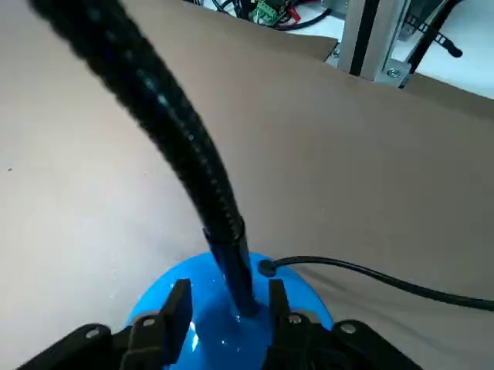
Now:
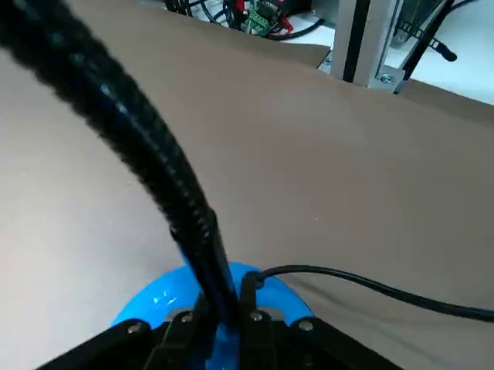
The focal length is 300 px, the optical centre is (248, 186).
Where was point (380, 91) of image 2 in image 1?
[386, 85]
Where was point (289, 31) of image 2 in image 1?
[296, 21]
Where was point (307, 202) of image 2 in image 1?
[316, 193]
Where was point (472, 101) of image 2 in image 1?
[475, 96]
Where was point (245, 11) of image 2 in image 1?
[252, 1]
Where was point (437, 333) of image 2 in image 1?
[433, 313]
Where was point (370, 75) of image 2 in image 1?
[377, 69]
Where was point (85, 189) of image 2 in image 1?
[102, 178]
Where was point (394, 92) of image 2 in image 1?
[400, 86]
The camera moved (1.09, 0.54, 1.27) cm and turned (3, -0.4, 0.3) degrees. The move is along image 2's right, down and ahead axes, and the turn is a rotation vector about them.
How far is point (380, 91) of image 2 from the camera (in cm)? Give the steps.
In image 1: (386, 85)
Lens distortion: small
Without the rotation = (386, 85) rotated by (-3, 0.4, -0.3) degrees = (386, 101)
Disparity in y = 101 − 91 = 10 px
Pixels from centre = 101 − 186 = -85 px
Depth = (focal length × move down − pixels from centre × move ahead) ÷ disparity = (300 × 0.54 − (-85) × 1.27) ÷ 10 = (162 − (-107.95)) ÷ 10 = 269.95 ÷ 10 = 27.0 cm
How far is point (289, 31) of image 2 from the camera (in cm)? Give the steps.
In image 1: (296, 21)
Lens distortion: small
Without the rotation = (296, 21) rotated by (-3, 0.4, -0.3) degrees = (296, 40)
Disparity in y = 40 − 31 = 9 px, too small to triangulate
Depth by eye ≈ 36.2 cm
